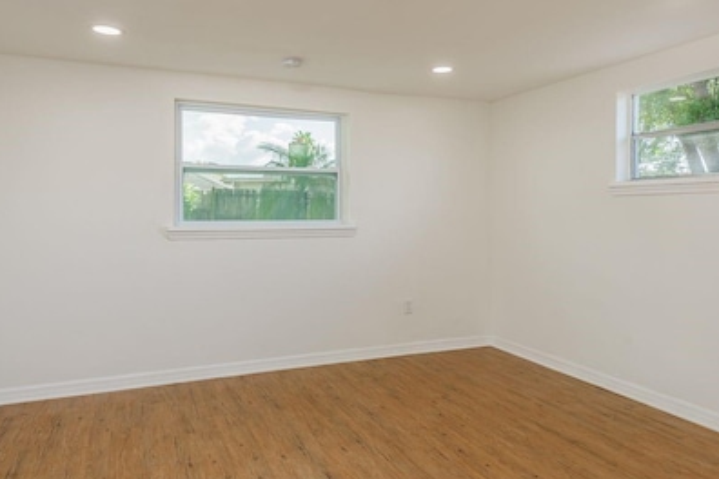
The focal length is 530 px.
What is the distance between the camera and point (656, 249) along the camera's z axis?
11.3 feet

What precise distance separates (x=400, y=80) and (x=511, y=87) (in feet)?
3.26

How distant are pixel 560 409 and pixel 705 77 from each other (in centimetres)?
229

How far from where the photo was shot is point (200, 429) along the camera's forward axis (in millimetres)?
3192

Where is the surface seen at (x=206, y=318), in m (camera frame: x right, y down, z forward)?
(-1.17, 0.59, 4.09)

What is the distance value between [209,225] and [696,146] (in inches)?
136

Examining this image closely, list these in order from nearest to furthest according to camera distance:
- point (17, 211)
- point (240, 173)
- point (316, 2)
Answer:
point (316, 2) → point (17, 211) → point (240, 173)

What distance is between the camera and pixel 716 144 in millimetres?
3174

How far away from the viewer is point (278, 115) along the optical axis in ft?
14.2

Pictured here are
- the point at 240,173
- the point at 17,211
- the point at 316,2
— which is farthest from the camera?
the point at 240,173

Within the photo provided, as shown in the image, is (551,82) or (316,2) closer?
(316,2)

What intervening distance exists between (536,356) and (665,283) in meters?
1.40

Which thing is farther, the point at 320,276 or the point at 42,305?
the point at 320,276

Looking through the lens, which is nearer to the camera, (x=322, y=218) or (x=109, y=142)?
(x=109, y=142)

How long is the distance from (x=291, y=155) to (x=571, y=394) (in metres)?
2.81

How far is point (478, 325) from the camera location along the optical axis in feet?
16.6

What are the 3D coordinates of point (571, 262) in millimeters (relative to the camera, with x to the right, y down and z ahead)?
(1676, 171, 4152)

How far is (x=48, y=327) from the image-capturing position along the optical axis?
368cm

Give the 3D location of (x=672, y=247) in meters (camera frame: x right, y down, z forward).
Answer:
(2.01, 0.05, 3.35)

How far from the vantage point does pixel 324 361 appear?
4456 mm

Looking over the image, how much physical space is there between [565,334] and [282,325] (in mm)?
2272

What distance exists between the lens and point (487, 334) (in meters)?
5.10

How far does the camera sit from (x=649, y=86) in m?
3.47
